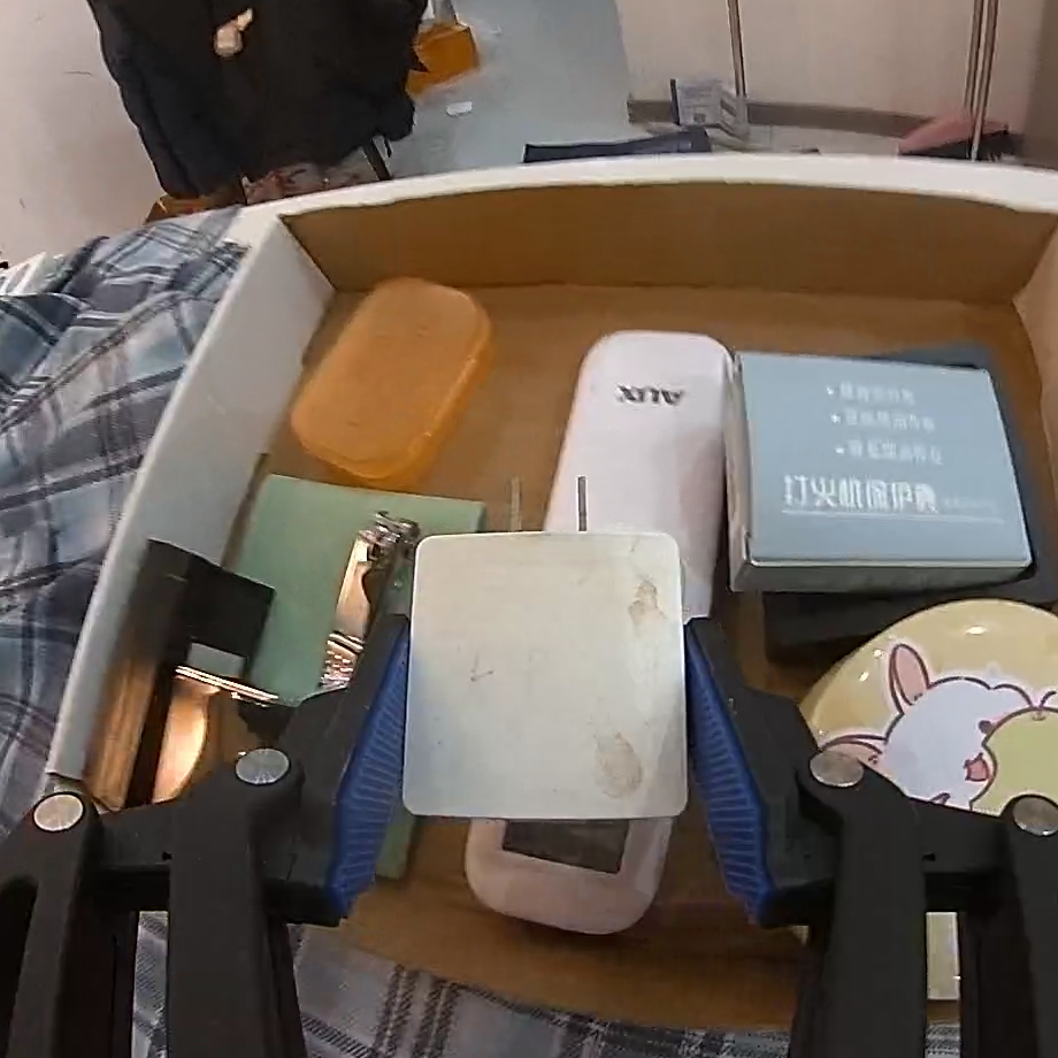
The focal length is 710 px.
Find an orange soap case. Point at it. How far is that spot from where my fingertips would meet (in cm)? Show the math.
Where the fingertips would meet: at (544, 646), depth: about 12.9 cm
Orange soap case: at (390, 381), depth: about 19.0 cm
Ahead = object depth - fingertip depth = 19.0 - 12.9 = 6.1 cm
Right of the fingertips: about -4.2 cm
Down from the fingertips: about -5.6 cm
Distance = sqrt(ahead^2 + right^2 + down^2) = sqrt(6.1^2 + (-4.2)^2 + (-5.6)^2) = 9.3 cm
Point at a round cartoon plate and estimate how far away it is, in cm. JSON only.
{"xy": [986, 737], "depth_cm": 8.9}
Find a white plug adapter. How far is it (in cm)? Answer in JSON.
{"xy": [545, 674], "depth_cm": 10.7}
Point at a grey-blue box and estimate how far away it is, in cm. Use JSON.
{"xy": [876, 478], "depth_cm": 12.7}
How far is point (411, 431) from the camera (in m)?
0.183
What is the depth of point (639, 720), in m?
0.102
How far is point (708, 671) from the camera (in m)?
0.101
